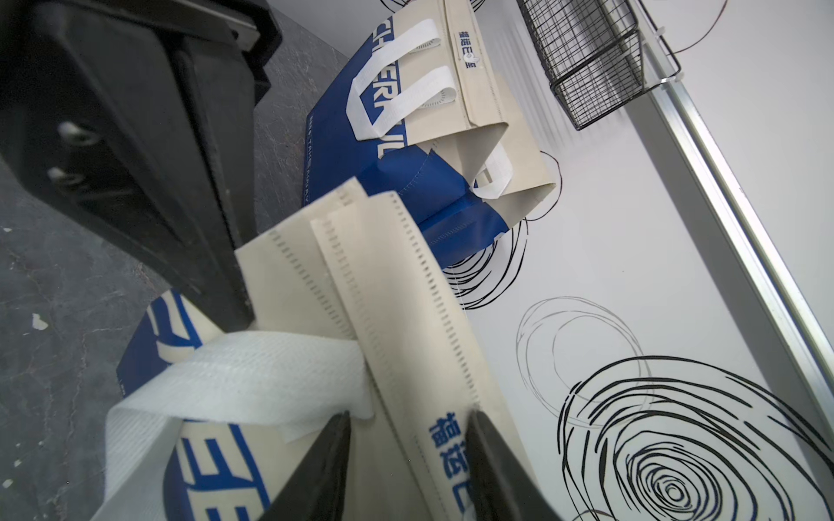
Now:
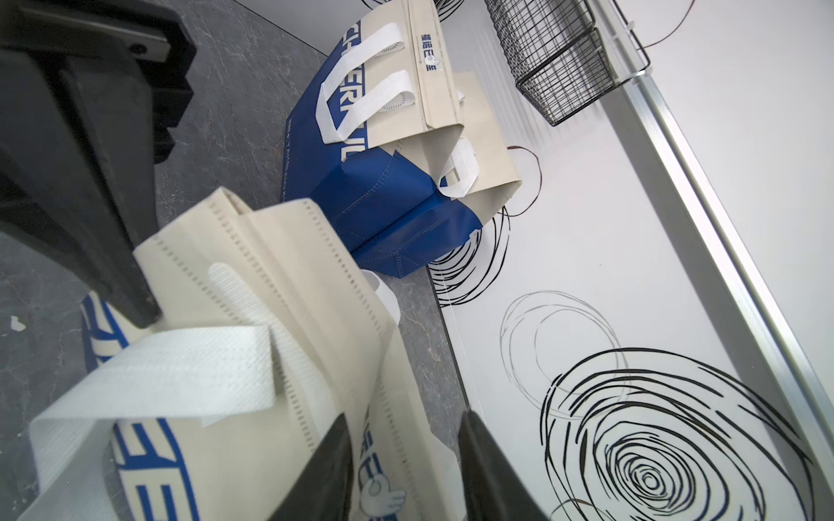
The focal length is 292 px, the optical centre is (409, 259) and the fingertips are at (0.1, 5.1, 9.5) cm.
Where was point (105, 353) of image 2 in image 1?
[174, 360]
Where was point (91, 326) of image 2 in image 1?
[159, 331]
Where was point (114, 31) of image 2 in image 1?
[216, 14]
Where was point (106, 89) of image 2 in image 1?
[217, 74]
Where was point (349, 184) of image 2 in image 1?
[382, 182]
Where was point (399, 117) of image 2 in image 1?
[439, 114]
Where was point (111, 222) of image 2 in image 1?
[218, 218]
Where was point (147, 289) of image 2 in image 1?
[244, 291]
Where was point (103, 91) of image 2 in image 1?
[215, 76]
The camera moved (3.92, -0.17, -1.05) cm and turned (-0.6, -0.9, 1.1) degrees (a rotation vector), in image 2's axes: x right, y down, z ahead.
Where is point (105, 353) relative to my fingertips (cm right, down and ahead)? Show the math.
Same point in image 1: (174, 360)
Lens distortion: small
Corrected for the turn = (174, 360) rotated by (0.6, 0.9, -1.1) degrees = (184, 360)
Disparity in x = 184 - 105 = 79 px
Pixels from centre = 184 - 409 = -225 px
Depth = (focal length · move right - pixels from centre · move ahead) / disparity = (292 · 3.92 - (-225) · (-1.05)) / 79 = (1144.64 - 236.25) / 79 = 908.39 / 79 = 11.5 cm
Right of the camera ≈ -12.0 cm
Down from the camera ≈ 3.4 cm
From the fingertips = (right, down, depth) - fingertips = (-12.0, 3.4, 11.5) - (0.1, 5.1, 9.5) = (-12.1, -1.7, 2.0) cm
Between the fingers? no
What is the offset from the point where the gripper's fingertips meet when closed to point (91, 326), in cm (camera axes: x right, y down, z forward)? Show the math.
Same point in image 1: (159, 331)
Lens distortion: small
Corrected for the turn = (159, 331) rotated by (0.6, 0.9, -1.1) degrees = (169, 332)
Disparity in x = 169 - 91 = 78 px
Pixels from centre = 169 - 409 = -240 px
Depth = (focal length · move right - pixels from centre · move ahead) / disparity = (292 · 3.92 - (-240) · (-1.05)) / 78 = (1144.64 - 252) / 78 = 892.64 / 78 = 11.4 cm
Right of the camera = (x - centre x) · depth / focal length = (91 - 409) · 11.4 / 292 = -12.4 cm
Down from the camera = (y - centre y) · depth / focal length = (326 - 259) · 11.4 / 292 = 2.6 cm
From the fingertips = (right, down, depth) - fingertips = (-12.4, 2.6, 11.4) - (0.1, 5.1, 9.5) = (-12.5, -2.5, 1.9) cm
Between the fingers? no
